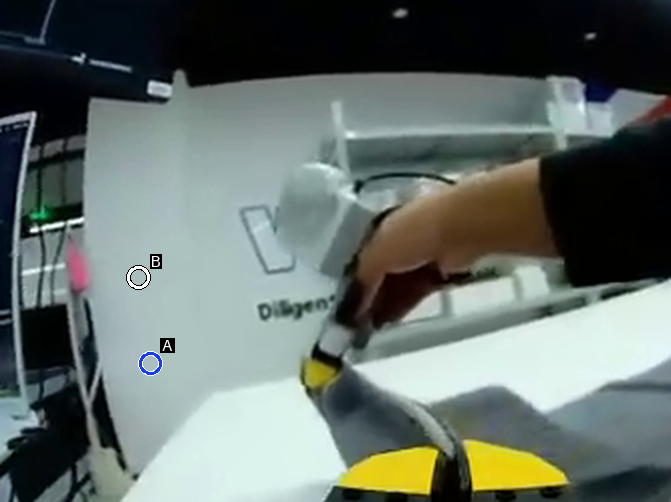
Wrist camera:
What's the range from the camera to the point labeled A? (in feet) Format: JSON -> {"answer_ft": 8.0}
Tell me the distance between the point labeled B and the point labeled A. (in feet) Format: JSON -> {"answer_ft": 1.7}
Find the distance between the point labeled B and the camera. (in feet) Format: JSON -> {"answer_ft": 8.2}
